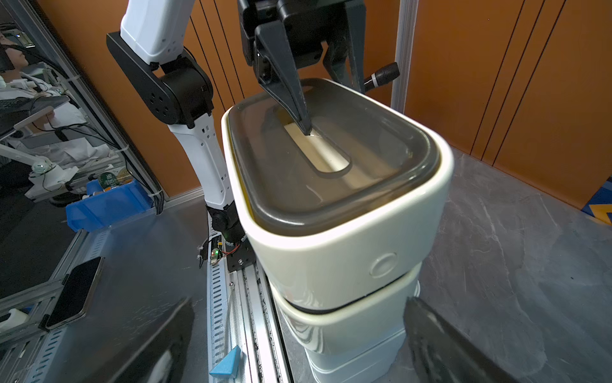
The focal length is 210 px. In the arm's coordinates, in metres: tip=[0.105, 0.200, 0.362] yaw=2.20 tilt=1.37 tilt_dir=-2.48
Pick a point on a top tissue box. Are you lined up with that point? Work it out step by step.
Top tissue box: at (330, 265)
Going straight down, the gripper lands: below the image
Error right in the image: about 0.016 m
Error up in the image: about 0.010 m
Image right, in the arm's axes = (cos(yaw), sin(yaw)) = (cos(2.20), sin(2.20)) = (-0.589, 0.808)
Image up, in the arm's axes = (-sin(yaw), cos(yaw)) = (-0.808, -0.589)
Move = error right * image right + error up * image up = 0.016 * (-0.589, 0.808) + 0.010 * (-0.808, -0.589) = (-0.018, 0.007) m
New position = tip + move = (0.105, 0.200) + (-0.018, 0.007) = (0.087, 0.207) m
Distance to move = sqrt((-0.018)^2 + 0.007^2) = 0.019 m
Lined up (within 0.02 m)? 0.019 < 0.02, so yes
